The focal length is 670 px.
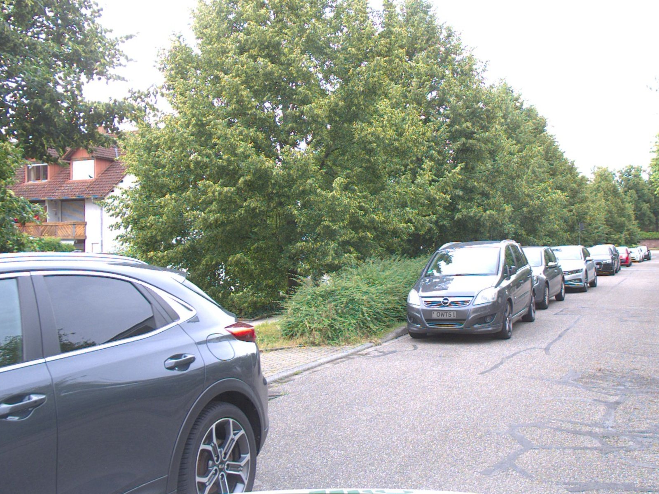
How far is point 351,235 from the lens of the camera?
1449 cm

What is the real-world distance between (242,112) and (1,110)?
8119mm

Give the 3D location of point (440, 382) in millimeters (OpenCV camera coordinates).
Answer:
(1281, 1489, 7697)

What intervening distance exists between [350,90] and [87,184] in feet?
110

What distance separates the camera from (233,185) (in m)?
16.4

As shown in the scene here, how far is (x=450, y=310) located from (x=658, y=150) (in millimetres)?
51100

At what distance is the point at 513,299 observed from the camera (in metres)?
11.5

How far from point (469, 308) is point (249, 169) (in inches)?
230

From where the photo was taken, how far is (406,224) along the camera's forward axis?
15.8 meters

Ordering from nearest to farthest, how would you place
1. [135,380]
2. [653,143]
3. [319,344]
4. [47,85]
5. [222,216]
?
1. [135,380]
2. [47,85]
3. [319,344]
4. [222,216]
5. [653,143]

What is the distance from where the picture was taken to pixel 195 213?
1398 centimetres

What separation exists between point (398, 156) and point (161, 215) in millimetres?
5958

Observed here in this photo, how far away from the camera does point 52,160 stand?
26.0ft

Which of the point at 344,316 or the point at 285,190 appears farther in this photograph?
the point at 285,190

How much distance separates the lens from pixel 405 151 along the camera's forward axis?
1560 cm

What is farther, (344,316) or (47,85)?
(344,316)

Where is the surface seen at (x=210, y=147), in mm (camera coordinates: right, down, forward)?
(-2661, -2103, 14798)

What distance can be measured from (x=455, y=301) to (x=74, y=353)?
8.84 m

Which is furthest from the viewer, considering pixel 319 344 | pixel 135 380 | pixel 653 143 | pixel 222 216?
pixel 653 143

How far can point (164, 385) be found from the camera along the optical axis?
3169 mm

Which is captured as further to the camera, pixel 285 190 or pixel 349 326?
pixel 285 190

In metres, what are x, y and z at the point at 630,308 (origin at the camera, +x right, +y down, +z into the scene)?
(7.01, 1.37, 15.52)

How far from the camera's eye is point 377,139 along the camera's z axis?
14.9 m
